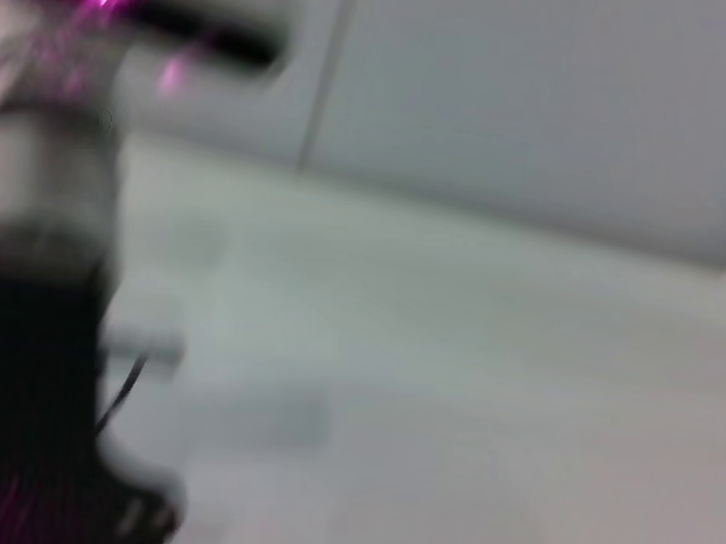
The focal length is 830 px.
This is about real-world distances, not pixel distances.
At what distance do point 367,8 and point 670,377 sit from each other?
36.3 centimetres

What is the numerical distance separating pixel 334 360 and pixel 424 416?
6.8cm

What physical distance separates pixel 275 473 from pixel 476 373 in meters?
0.178

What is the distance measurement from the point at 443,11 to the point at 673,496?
1.255 feet

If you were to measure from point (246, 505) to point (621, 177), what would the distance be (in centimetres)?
47.2

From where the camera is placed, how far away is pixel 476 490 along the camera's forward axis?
47.8 centimetres

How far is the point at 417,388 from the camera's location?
0.535 meters

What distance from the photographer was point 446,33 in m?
0.650

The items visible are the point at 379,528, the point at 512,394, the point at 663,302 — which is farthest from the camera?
the point at 663,302

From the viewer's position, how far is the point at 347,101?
0.681 metres

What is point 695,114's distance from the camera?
700mm

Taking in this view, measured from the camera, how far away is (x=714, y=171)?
2.420 ft

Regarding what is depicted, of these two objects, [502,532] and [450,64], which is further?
[450,64]

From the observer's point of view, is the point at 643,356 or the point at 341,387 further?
the point at 643,356

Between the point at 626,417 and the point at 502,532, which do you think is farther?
the point at 626,417

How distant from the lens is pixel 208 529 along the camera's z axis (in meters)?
0.405

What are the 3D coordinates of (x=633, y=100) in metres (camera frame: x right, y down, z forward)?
(0.224, -0.142, 0.691)

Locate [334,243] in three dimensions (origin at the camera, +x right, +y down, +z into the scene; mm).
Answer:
(-22, -22, 645)

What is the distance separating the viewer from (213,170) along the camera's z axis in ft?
2.258

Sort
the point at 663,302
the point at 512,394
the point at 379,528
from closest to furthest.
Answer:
1. the point at 379,528
2. the point at 512,394
3. the point at 663,302

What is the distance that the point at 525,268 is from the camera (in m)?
0.703

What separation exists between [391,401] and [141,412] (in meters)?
0.153

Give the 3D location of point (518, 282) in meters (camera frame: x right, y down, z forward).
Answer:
(0.128, 0.008, 0.682)
